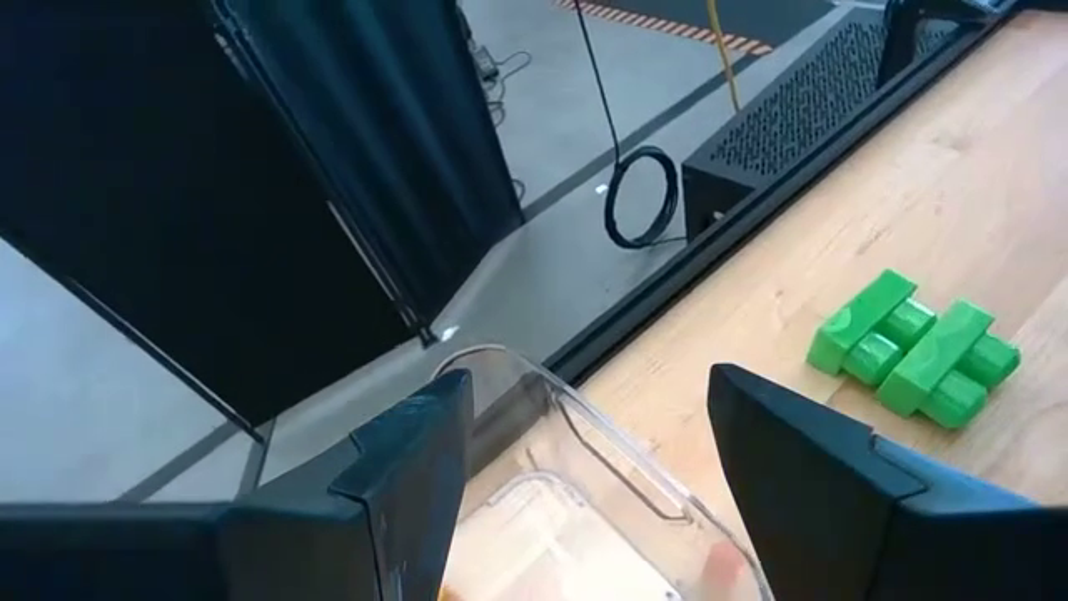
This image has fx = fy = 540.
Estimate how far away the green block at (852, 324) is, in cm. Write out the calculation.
True size ≈ 7.1 cm
Edges: (813, 366), (899, 275)
Apparent size = √((899 - 813)² + (366 - 275)²) = 125 px
Depth = focal length × true size / apparent size = 540 × 7.1 / 125 = 30.7 cm
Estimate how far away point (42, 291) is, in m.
2.361
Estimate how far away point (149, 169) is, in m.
1.020
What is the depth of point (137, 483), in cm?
152.3
